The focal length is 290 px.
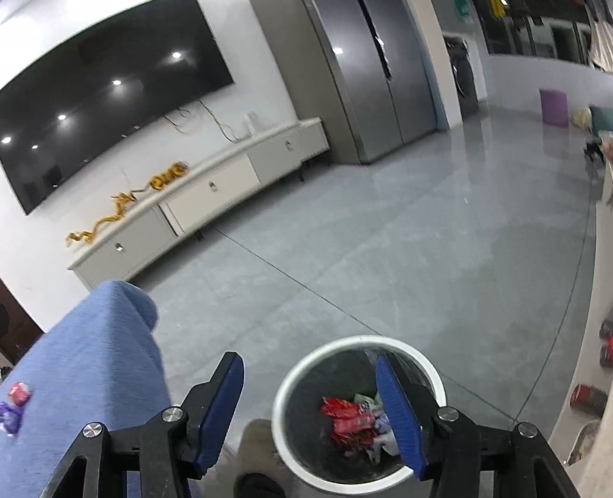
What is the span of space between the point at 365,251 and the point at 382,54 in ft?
4.806

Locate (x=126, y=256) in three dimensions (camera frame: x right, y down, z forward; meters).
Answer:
(-1.001, 0.012, 1.378)

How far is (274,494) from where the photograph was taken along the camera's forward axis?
379 mm

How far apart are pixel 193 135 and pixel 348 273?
139.3 centimetres

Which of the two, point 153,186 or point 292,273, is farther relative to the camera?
point 153,186

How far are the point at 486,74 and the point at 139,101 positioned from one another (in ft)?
11.457

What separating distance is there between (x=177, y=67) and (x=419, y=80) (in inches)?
67.46

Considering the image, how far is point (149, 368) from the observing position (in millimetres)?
357

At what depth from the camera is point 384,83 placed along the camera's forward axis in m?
1.662

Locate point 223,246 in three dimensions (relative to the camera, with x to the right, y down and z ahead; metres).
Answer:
(-0.453, -0.021, 1.537)

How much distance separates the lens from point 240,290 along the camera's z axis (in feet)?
3.746

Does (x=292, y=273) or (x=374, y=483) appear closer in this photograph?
(x=374, y=483)

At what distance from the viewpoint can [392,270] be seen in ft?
3.110

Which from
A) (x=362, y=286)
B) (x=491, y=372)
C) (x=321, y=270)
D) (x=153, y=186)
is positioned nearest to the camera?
(x=491, y=372)

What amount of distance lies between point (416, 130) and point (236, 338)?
1940mm

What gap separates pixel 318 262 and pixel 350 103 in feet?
3.544

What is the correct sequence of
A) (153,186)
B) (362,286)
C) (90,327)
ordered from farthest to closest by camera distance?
1. (153,186)
2. (362,286)
3. (90,327)

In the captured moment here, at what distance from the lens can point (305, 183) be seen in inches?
75.41

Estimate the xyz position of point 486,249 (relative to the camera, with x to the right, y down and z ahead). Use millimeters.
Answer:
(630, -17, 870)

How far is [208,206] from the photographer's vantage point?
1607 mm

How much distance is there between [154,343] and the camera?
1.465 feet

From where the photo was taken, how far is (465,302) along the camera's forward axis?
727 millimetres

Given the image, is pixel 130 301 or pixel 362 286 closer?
pixel 130 301
